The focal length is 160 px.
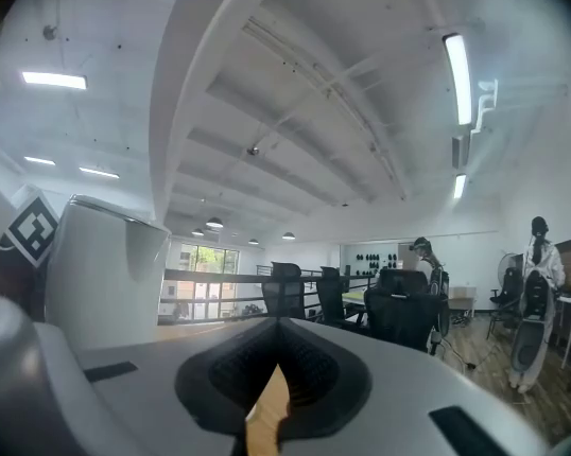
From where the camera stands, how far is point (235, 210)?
6.280 metres

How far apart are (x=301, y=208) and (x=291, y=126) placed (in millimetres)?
3913

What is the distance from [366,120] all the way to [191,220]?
710.6cm

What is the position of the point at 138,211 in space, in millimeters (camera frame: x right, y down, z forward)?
(-4607, -591, 3986)

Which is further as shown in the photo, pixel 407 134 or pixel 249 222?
pixel 249 222

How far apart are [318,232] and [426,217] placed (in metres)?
3.700

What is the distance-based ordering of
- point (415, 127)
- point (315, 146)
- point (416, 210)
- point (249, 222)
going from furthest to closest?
point (249, 222) → point (416, 210) → point (315, 146) → point (415, 127)

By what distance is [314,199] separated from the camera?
594.7 centimetres

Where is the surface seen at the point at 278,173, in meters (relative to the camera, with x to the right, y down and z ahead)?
(-0.188, -1.519, 4.353)

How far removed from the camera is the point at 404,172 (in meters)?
3.397

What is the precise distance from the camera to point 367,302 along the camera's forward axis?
3.397 ft

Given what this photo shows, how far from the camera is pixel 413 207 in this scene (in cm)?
426.8

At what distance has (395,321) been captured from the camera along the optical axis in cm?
86.9

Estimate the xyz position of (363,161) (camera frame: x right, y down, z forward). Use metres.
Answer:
(1.834, -1.582, 3.472)

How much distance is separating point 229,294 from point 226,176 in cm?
566.1

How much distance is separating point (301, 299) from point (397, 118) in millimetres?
3073

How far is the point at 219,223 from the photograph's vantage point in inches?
178.56

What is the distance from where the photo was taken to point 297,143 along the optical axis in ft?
9.822

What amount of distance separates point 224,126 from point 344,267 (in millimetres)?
5687

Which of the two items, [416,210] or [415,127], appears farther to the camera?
[416,210]

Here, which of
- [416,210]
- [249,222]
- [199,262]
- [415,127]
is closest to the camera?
[415,127]

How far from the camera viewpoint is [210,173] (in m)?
4.531

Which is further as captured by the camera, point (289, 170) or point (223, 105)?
point (289, 170)
